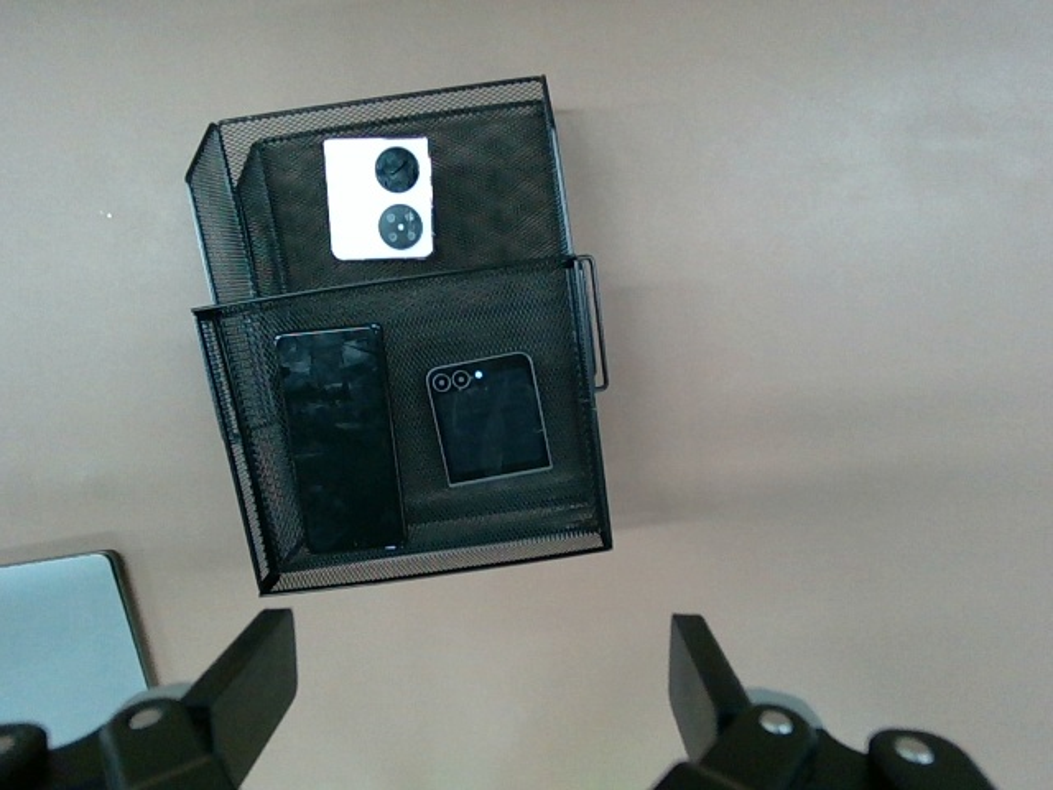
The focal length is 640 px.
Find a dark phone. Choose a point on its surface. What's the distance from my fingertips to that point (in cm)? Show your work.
Where the fingertips would meet: pixel (488, 629), depth ≈ 16.4 cm
Dark phone: pixel (334, 369), depth ≈ 42.0 cm
Forward = object depth - fingertip depth = 42.0 - 16.4 = 25.6 cm
Right of the fingertips ≈ -11.8 cm
Down from the fingertips ≈ -7.8 cm
Distance = √(forward² + right² + down²) = √(25.6² + (-11.8)² + (-7.8)²) = 29.2 cm
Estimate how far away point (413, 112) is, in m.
0.522
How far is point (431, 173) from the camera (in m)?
0.533
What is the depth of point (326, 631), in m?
0.605
